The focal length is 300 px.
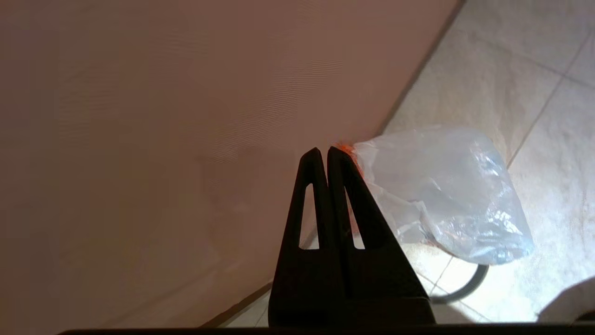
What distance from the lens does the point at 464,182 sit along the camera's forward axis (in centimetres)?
65.9

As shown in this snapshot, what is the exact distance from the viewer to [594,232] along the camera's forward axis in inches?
26.17

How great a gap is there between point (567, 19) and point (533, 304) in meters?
0.70

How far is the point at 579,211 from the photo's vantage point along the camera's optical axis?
67.1 centimetres

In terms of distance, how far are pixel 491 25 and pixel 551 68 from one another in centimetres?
18.3

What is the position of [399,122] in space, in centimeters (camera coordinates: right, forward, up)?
(27.3, 80.8, 13.2)

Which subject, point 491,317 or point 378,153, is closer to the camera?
point 378,153

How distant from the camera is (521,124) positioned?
28.81 inches

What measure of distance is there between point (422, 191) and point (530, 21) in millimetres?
579

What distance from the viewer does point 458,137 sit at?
0.61 metres

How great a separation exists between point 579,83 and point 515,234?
40.2cm

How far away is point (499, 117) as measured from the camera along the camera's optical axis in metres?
0.74

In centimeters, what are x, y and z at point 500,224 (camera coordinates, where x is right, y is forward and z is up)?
(47.7, 70.2, -12.2)

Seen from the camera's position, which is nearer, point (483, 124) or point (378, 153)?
point (378, 153)

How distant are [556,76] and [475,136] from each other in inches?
13.18

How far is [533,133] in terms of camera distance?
28.40 inches

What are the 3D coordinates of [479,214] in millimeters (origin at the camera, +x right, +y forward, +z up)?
(432, 709, -101)

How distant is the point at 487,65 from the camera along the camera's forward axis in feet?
2.54

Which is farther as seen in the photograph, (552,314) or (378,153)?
(552,314)

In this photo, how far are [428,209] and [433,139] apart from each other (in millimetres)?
163

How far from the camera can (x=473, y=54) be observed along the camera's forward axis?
0.79m
